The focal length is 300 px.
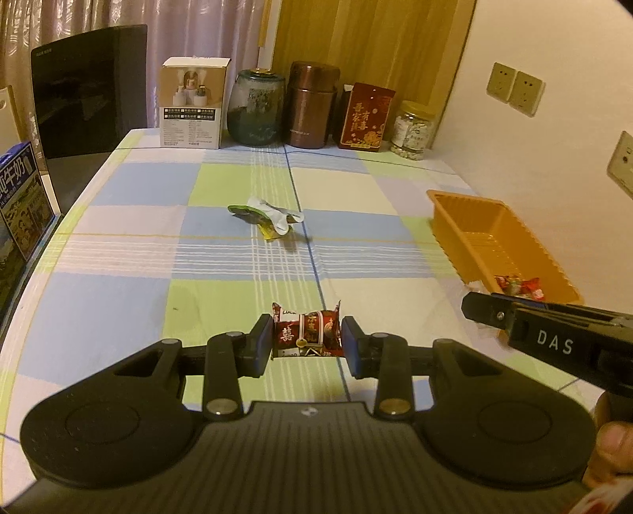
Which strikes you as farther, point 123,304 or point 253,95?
point 253,95

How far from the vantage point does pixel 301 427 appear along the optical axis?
0.179 feet

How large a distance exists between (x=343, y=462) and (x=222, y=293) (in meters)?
0.29

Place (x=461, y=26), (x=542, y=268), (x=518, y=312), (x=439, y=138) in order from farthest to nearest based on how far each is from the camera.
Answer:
(x=439, y=138), (x=461, y=26), (x=542, y=268), (x=518, y=312)

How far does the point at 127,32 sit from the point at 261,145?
0.55 metres

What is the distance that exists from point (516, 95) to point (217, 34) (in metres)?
1.28

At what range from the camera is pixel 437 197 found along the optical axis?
0.45m

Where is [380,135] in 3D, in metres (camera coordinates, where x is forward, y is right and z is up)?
(0.667, 0.176, 0.279)

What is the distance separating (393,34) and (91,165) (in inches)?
36.35

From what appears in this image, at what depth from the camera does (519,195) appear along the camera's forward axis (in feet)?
1.69

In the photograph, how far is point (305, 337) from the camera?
0.15 m

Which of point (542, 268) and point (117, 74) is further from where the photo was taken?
point (117, 74)

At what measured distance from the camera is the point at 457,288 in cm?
38.4

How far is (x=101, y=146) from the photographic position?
67.5 cm

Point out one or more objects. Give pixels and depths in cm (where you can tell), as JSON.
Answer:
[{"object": "red box", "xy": [366, 117], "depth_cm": 62.8}, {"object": "white carton", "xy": [190, 102], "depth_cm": 49.9}, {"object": "glass jar", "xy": [257, 106]}, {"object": "brown canister", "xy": [312, 104], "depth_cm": 58.5}, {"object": "clear jar", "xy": [413, 129]}, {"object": "cloth", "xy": [119, 253], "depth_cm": 32.6}]

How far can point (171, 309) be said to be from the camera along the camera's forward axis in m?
0.29

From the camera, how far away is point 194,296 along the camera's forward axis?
0.31 metres

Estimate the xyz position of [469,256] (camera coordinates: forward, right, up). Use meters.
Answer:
(0.358, 0.219, -0.008)
